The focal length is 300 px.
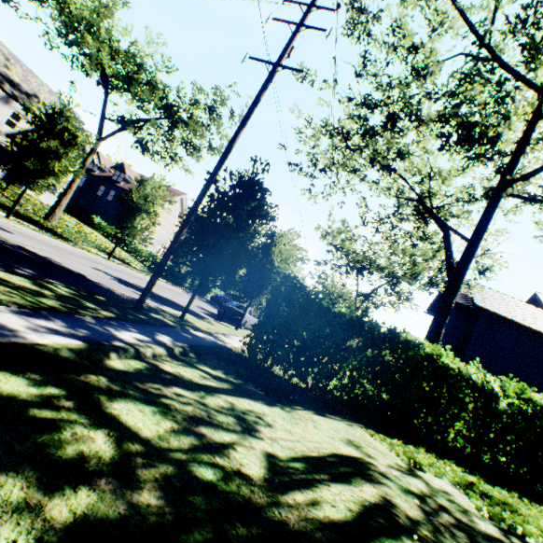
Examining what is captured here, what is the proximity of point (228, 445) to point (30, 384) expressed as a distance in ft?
7.20

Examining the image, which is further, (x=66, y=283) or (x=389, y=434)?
(x=66, y=283)

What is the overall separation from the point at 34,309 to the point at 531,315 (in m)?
23.7

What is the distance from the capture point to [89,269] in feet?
42.1

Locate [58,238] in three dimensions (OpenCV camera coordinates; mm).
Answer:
(-12066, -1842, 17165)

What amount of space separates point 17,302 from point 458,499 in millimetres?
7329

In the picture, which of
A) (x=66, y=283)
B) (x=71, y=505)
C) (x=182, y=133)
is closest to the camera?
(x=71, y=505)

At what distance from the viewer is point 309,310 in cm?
936

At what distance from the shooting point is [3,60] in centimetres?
2761

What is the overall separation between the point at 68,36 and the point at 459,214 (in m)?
27.8

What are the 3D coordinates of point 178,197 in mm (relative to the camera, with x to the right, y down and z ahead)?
(-13987, -11117, 45602)

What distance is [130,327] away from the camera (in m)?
6.59

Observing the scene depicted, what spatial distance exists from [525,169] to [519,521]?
10660mm

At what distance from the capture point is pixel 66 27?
19494 mm

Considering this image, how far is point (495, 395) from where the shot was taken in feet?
28.3

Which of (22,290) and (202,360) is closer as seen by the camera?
(22,290)

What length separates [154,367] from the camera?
522 cm

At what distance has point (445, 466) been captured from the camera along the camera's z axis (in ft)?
19.4

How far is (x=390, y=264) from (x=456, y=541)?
13476mm

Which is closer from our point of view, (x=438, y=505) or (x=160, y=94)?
(x=438, y=505)

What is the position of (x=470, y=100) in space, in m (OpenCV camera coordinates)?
(6.19, -5.29, 9.28)

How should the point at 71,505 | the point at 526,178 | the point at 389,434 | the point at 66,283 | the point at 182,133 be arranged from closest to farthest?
1. the point at 71,505
2. the point at 389,434
3. the point at 66,283
4. the point at 526,178
5. the point at 182,133

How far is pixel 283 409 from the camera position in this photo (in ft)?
20.6
